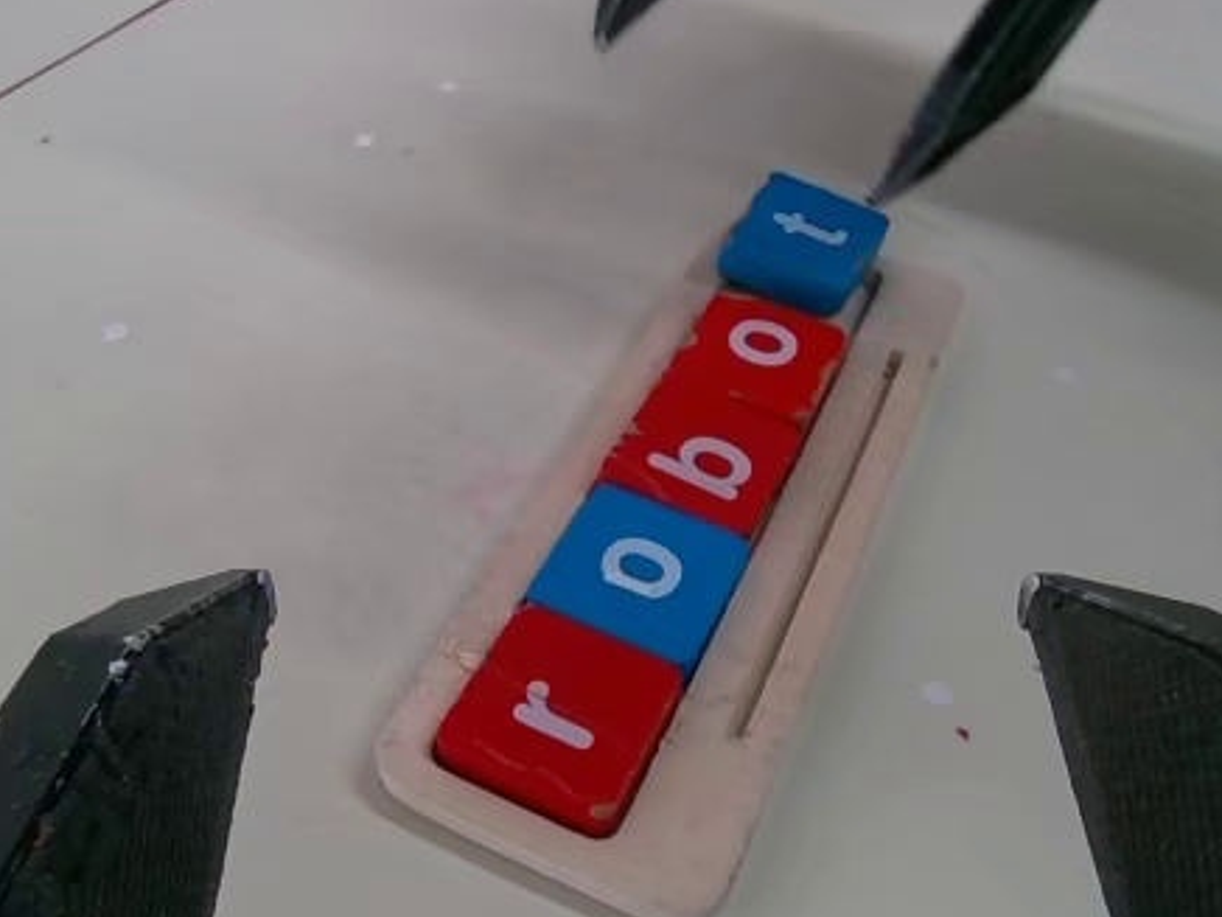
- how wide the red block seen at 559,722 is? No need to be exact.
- around 31 mm
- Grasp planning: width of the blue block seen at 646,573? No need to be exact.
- around 32 mm
